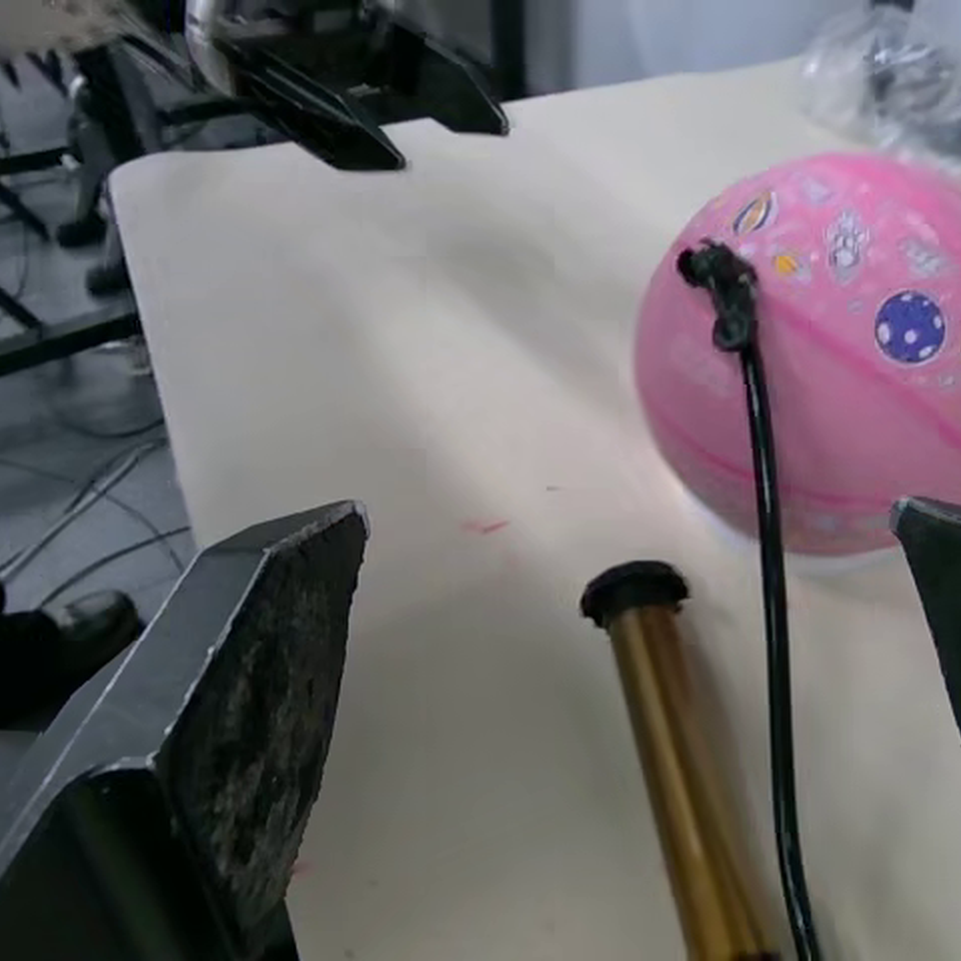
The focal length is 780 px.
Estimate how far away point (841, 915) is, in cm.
26.3
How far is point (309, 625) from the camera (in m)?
0.080
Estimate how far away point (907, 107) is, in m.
0.669
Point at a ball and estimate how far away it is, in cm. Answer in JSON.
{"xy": [903, 325], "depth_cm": 27.5}
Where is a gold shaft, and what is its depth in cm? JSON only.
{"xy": [725, 925], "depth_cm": 24.3}
